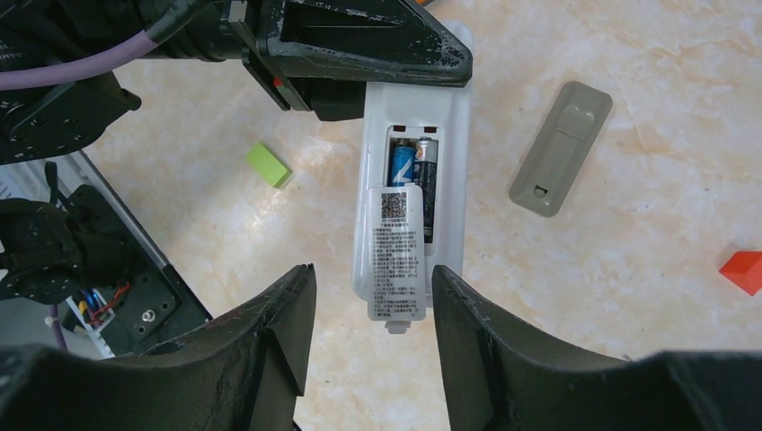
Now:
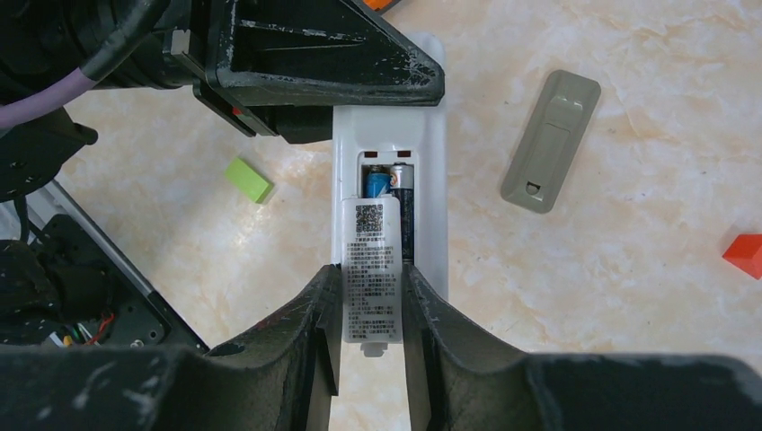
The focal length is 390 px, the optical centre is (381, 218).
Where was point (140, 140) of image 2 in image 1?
[167, 120]
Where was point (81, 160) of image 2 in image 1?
[110, 135]
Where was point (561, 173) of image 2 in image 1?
[568, 180]
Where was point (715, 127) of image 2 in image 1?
[721, 146]
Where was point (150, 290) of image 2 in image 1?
[165, 263]
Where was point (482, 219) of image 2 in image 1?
[490, 218]
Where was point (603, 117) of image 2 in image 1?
[613, 129]
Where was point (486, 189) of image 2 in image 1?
[495, 190]
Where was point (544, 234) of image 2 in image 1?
[547, 237]
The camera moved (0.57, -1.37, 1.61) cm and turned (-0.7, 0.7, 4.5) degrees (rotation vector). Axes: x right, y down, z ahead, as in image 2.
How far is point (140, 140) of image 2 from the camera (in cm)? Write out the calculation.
Match in image 1: (167, 120)
Lens distortion: small
Corrected for the turn = (167, 120) rotated by (0.7, -0.7, -4.5) degrees = (153, 132)
Disparity in x = 153 − 140 = 13 px
Pixels from centre = 153 − 381 = -228 px
Depth = (focal length × move right − pixels from centre × move ahead) / disparity = (390 × 0.57 − (-228) × 1.61) / 13 = (222.3 − (-367.08)) / 13 = 589.38 / 13 = 45.3 cm
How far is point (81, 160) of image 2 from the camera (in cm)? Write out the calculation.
Match in image 1: (110, 135)
Lens distortion: small
Corrected for the turn = (110, 135) rotated by (0.7, -0.7, -4.5) degrees = (96, 151)
Disparity in x = 96 − 81 = 15 px
Pixels from centre = 96 − 381 = -285 px
Depth = (focal length × move right − pixels from centre × move ahead) / disparity = (390 × 0.57 − (-285) × 1.61) / 15 = (222.3 − (-458.85)) / 15 = 681.15 / 15 = 45.4 cm
